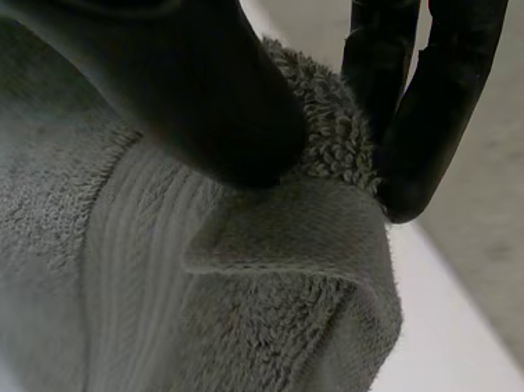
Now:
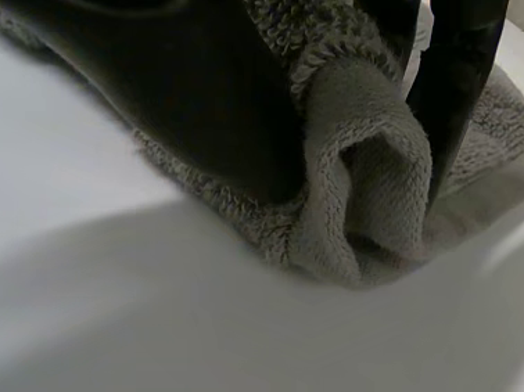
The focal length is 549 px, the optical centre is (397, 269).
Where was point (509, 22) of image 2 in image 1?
[465, 299]
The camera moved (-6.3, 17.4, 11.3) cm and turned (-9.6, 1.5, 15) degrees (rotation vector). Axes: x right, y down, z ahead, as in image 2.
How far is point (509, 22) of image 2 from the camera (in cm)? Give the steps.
In image 1: (465, 299)
Lens distortion: small
Corrected for the turn = (465, 299) rotated by (9.6, -1.5, -15) degrees = (444, 191)
Shift in y = 191 - 22 = 169 px
Pixels from centre = 191 - 269 = -78 px
Depth = (focal length * move down - pixels from centre * move ahead) / shift = (549 * 17.4 - (-78) * 11.3) / 169 = (9552.6 - (-881.4)) / 169 = 10434 / 169 = 61.7 cm
